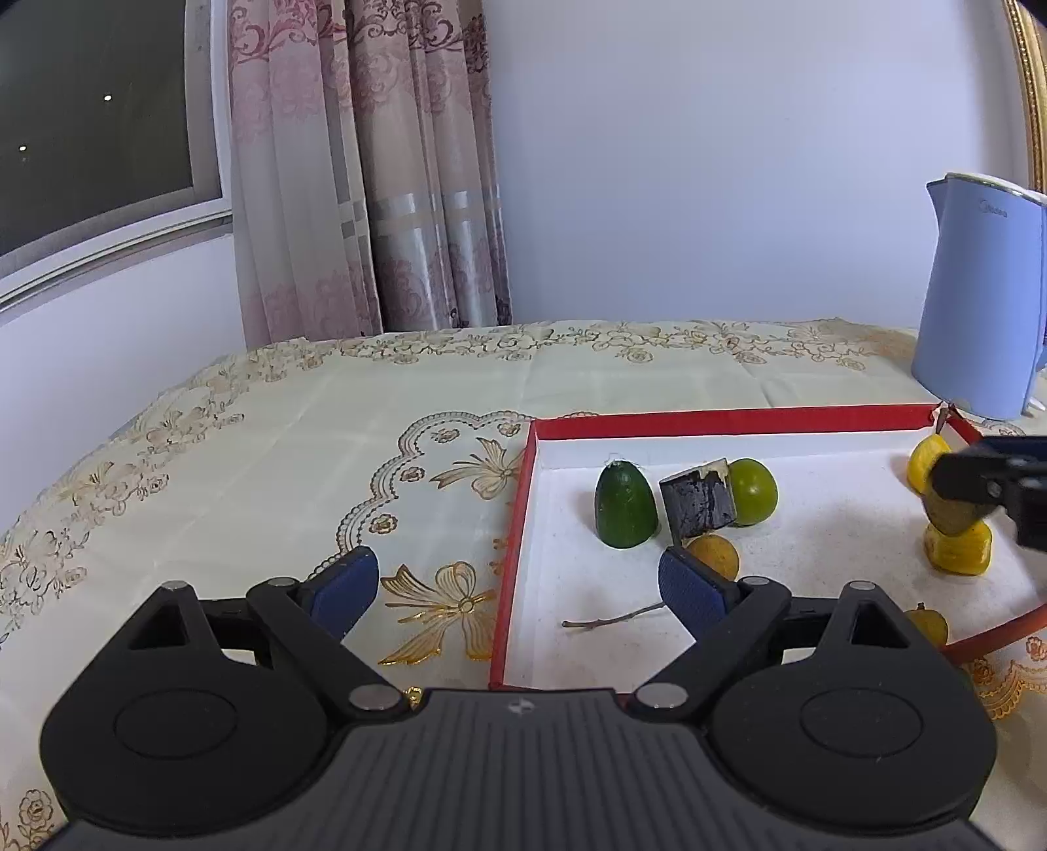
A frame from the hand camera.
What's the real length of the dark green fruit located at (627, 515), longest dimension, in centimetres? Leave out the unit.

4.4

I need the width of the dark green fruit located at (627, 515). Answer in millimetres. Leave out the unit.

30

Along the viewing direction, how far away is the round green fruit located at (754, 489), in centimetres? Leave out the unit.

23.1

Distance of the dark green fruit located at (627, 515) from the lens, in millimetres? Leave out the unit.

235

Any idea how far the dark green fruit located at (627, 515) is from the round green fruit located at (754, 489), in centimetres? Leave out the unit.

6.9

